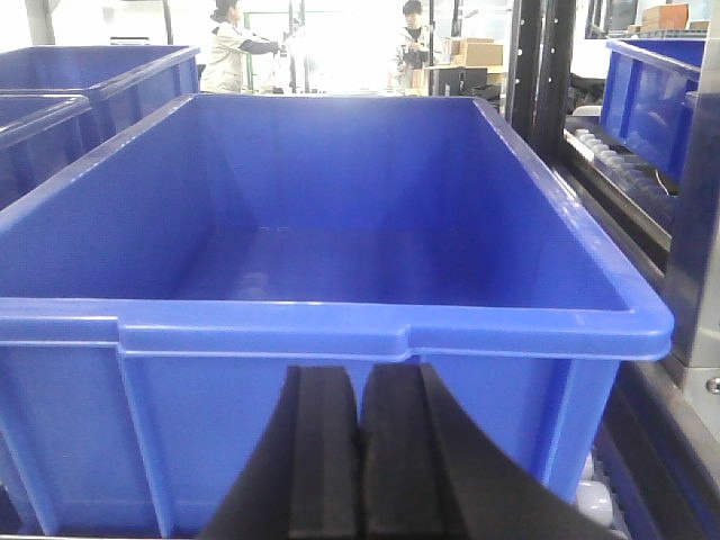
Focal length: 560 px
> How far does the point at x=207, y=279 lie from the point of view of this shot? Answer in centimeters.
58.5 cm.
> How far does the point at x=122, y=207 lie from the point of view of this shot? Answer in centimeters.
45.3 cm.
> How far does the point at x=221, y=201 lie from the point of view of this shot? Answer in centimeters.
69.1 cm.
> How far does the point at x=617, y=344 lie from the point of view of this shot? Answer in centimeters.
23.5 cm.
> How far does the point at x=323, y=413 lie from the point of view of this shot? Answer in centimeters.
9.3 cm.
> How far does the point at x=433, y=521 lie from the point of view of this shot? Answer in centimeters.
7.1 cm.
